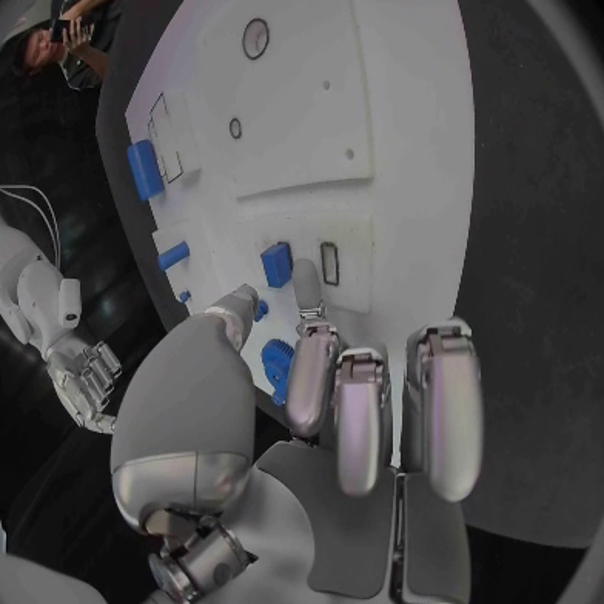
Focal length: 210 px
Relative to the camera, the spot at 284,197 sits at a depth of 132 millimeters.
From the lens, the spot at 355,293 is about 126 millimeters away.
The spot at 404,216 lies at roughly 99 millimeters from the camera.
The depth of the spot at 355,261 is 117 millimeters.
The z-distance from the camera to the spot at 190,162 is 152 millimeters.
